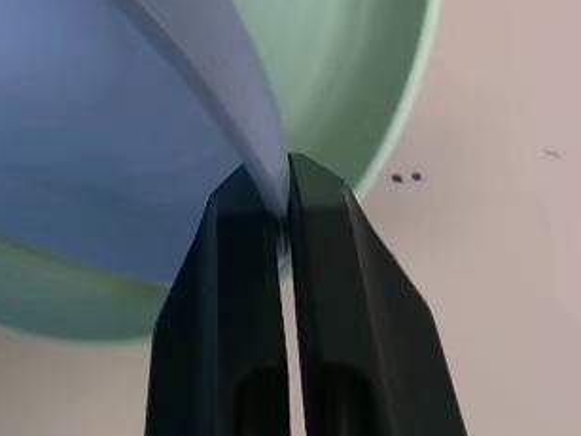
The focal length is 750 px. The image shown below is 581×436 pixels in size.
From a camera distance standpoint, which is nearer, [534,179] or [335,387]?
[335,387]

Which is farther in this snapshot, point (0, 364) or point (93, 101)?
point (0, 364)

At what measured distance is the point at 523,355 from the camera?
22.0 cm

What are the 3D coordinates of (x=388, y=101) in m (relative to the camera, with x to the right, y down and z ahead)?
(0.025, -0.030, 0.193)

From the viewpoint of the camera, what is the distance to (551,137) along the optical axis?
0.688ft

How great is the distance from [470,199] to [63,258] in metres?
0.114

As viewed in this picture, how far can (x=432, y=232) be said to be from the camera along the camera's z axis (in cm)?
21.6

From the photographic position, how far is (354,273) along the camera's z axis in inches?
3.79

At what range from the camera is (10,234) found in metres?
0.199

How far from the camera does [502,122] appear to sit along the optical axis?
8.26 inches

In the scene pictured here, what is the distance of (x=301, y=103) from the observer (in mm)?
199

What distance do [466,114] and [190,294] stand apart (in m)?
0.134

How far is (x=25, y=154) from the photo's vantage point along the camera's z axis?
17.8cm

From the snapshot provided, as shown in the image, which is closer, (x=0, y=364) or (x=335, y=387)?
(x=335, y=387)

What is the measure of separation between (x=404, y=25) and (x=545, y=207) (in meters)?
0.066

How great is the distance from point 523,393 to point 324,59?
11.0 centimetres

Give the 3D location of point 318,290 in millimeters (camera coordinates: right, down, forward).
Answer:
(3, 9, 94)

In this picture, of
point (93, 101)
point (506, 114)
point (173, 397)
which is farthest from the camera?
point (506, 114)

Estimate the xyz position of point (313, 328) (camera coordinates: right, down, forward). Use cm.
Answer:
(0.3, 1.3, 8.9)

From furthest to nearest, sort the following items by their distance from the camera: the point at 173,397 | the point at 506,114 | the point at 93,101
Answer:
1. the point at 506,114
2. the point at 93,101
3. the point at 173,397

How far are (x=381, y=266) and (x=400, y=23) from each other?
0.105 metres

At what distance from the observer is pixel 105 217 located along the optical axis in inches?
7.29

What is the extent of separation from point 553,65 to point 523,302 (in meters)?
0.066
